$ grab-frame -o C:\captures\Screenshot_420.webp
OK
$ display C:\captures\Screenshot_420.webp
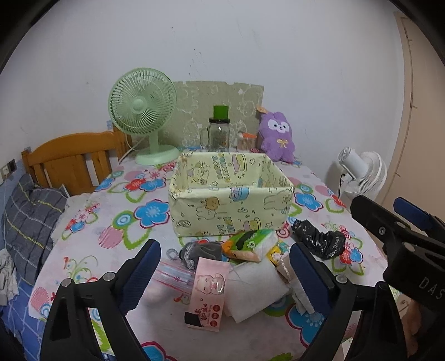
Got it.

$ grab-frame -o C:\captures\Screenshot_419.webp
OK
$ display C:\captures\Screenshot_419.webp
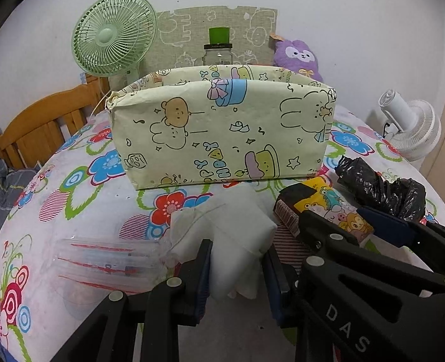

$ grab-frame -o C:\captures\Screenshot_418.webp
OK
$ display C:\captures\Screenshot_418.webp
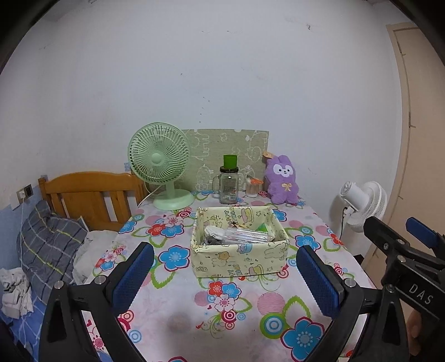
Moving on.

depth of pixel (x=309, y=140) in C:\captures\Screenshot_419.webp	16.1 cm.
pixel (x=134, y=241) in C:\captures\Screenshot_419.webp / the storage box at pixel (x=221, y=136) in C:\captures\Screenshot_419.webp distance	11.2 cm.
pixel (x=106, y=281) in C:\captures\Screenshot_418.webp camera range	6.2 cm.
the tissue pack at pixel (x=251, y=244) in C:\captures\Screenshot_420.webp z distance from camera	21.7 cm.
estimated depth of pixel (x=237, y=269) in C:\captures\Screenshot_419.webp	8.6 cm.
